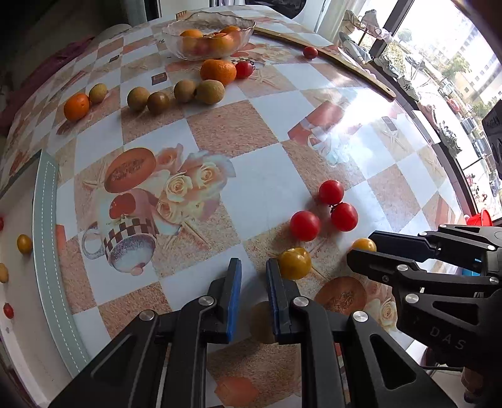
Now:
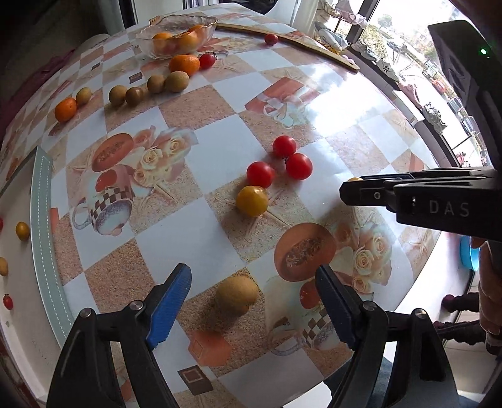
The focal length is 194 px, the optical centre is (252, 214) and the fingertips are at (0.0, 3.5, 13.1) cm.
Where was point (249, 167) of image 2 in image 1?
[293, 217]
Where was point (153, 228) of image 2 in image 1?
[182, 274]
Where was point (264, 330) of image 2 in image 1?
[292, 377]
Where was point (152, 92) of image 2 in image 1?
[180, 101]
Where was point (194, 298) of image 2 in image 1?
[227, 348]
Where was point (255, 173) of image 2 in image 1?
[300, 225]
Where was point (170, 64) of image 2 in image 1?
[202, 69]
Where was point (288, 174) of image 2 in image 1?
[332, 223]
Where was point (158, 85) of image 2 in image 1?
[187, 93]
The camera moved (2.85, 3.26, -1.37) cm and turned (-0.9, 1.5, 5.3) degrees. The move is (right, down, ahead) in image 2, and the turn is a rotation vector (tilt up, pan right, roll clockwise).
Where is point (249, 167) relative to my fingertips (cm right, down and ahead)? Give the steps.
Match in image 1: (293, 217)
Lens distortion: small
Corrected for the turn = (293, 217) rotated by (0.9, -1.5, -5.3) degrees = (288, 210)
Disparity in y = 210 - 167 = 43 px
Pixels from centre = 210 - 214 = -4 px
Depth = (focal length · move down - pixels from centre · move ahead) / disparity = (194 · 3.26 - (-4) · (-1.37)) / 43 = (632.44 - 5.48) / 43 = 626.96 / 43 = 14.6 cm
Right of the camera = (x - centre x) · depth / focal length = (249 - 252) · 14.6 / 194 = -0.2 cm
Down from the camera = (y - centre y) · depth / focal length = (167 - 214) · 14.6 / 194 = -3.5 cm
From the fingertips = (right, down, depth) - fingertips = (-0.2, -3.5, 14.6) - (0.0, 3.5, 13.1) = (-0.2, -7.0, 1.5) cm
Would closing now pinch that exact spot? no
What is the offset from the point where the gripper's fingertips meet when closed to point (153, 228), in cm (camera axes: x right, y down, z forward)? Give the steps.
Match in image 1: (182, 274)
Lens distortion: small
Corrected for the turn = (182, 274) rotated by (0.9, -1.5, -5.3) degrees = (182, 278)
Disparity in y = 278 - 228 = 50 px
Pixels from centre = 278 - 214 = 64 px
Depth = (focal length · move down - pixels from centre · move ahead) / disparity = (194 · 3.26 - 64 · (-1.37)) / 50 = (632.44 - (-87.68)) / 50 = 720.12 / 50 = 14.4 cm
Right of the camera ≈ -8.1 cm
Down from the camera ≈ 1.2 cm
From the fingertips = (right, down, depth) - fingertips = (-8.1, 1.2, 14.4) - (0.0, 3.5, 13.1) = (-8.1, -2.3, 1.3) cm
Would closing now pinch that exact spot? no
